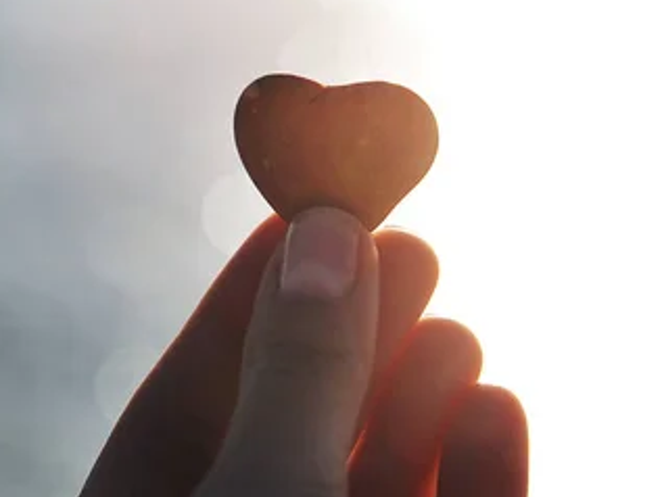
From where the picture was taken, the heart-shaped stone located at (335, 145) is about 36.0 cm away.
The physical length of the heart-shaped stone located at (335, 145) comes to roughly 3.9 cm.
